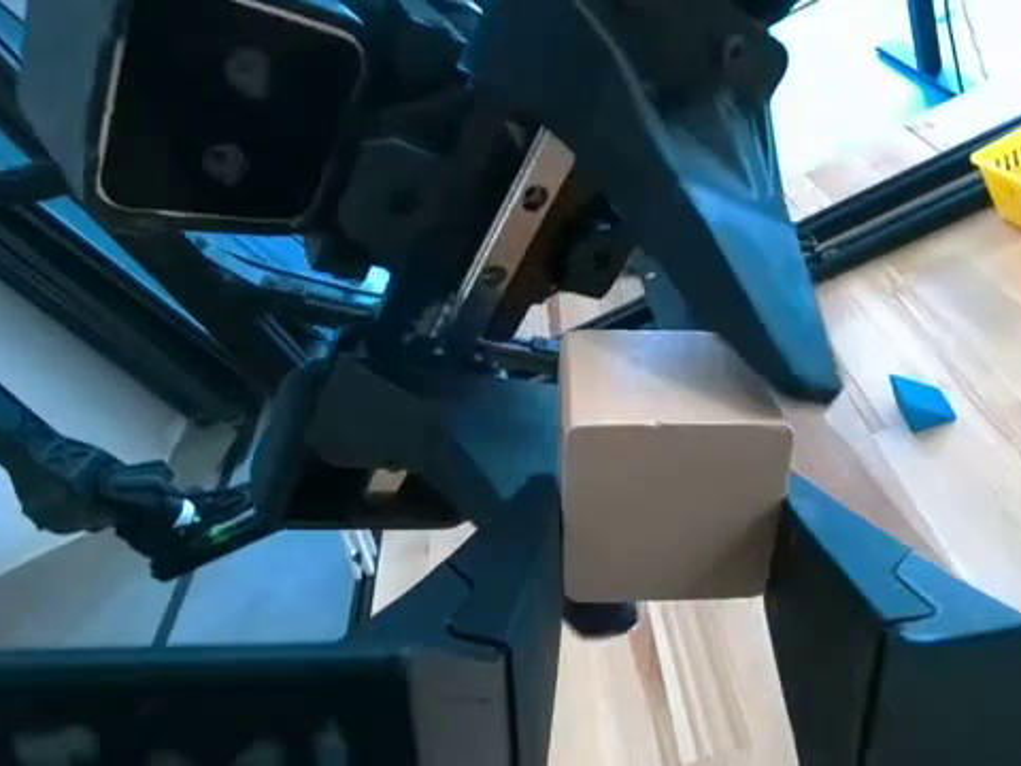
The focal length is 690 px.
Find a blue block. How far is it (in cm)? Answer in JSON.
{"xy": [922, 401], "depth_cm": 44.3}
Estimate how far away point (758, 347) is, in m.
0.092
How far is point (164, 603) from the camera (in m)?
2.169
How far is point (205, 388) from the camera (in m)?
2.787
